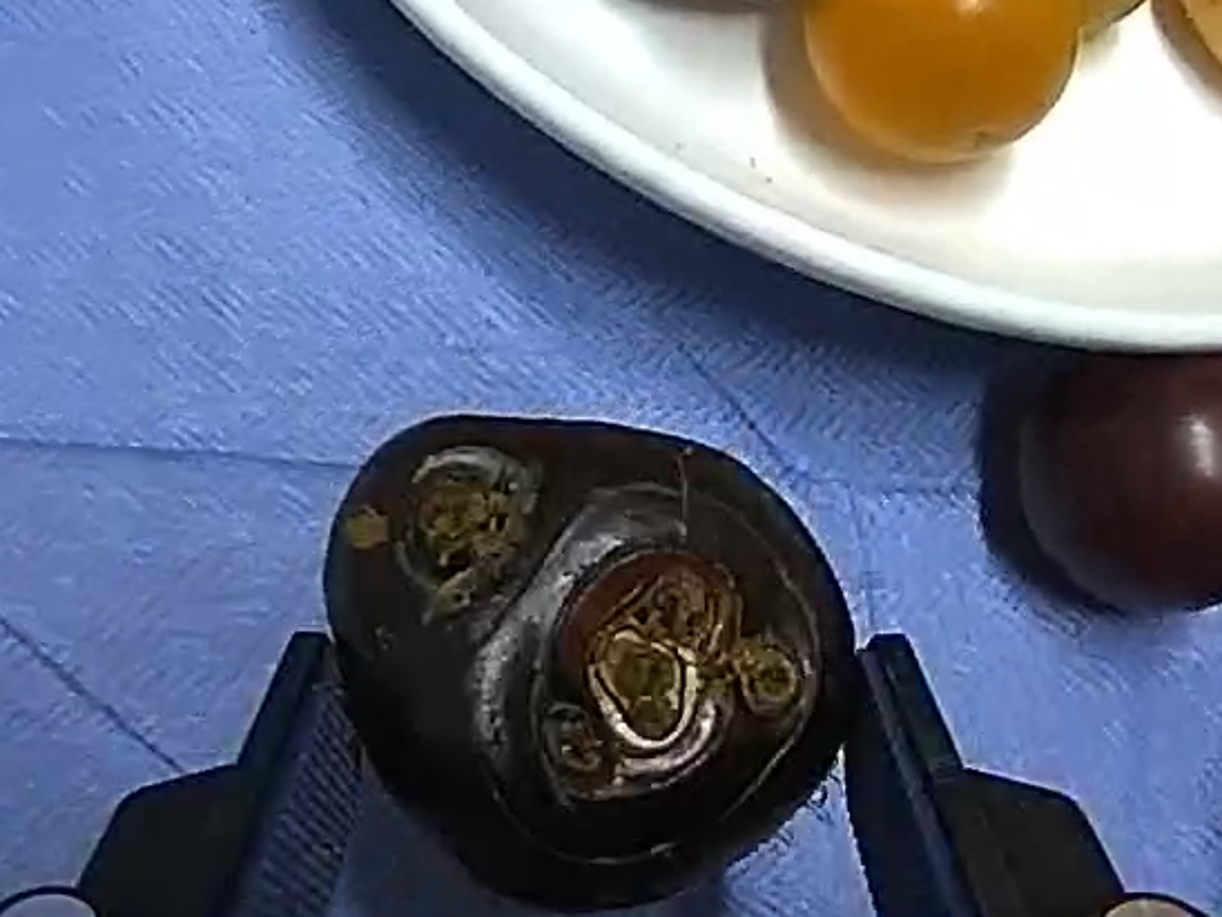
Question: Express, in the camera's frame, the shift needed to bring the dark fruit at [592, 632] to the location of the white plate at [1174, 208]: left/right, up/down, forward/back. Answer in centimeters.
Answer: right by 9.0, up by 4.3, forward by 9.4

Question: Is the width of the dark fruit at [592, 632] greater than 10 cm? Yes or no?
Answer: no

